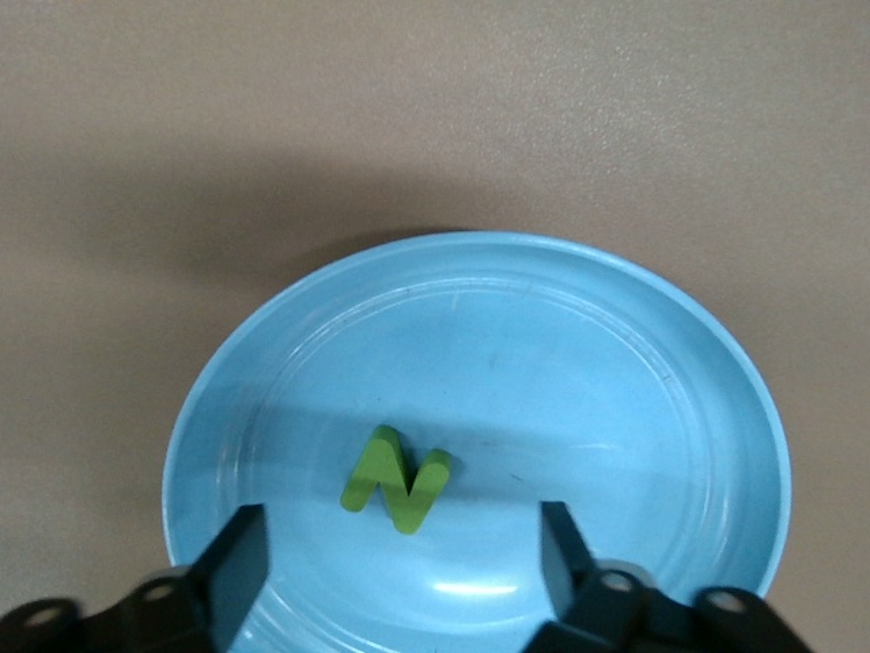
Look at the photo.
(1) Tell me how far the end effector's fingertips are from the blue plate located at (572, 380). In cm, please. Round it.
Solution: 7 cm.
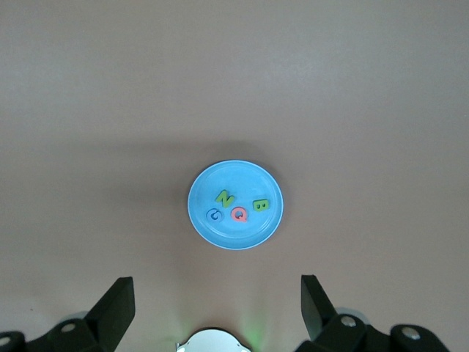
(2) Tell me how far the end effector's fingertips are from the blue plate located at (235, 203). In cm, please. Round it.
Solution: 44 cm.
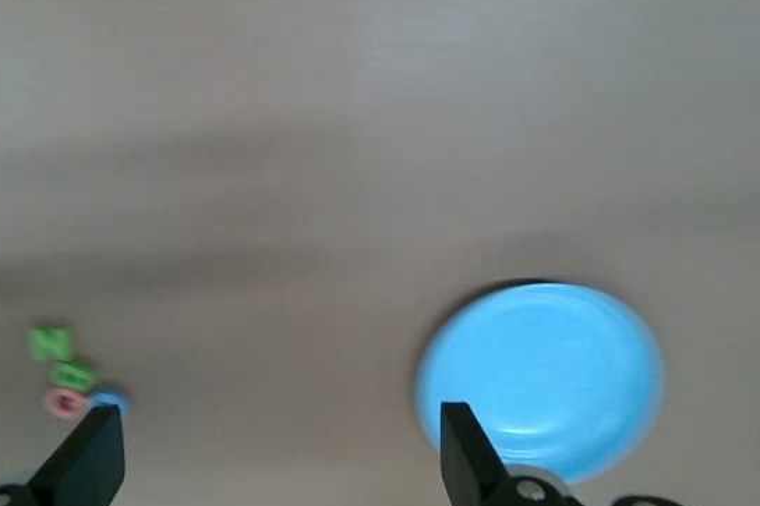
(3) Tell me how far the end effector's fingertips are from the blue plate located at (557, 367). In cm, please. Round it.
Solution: 39 cm.
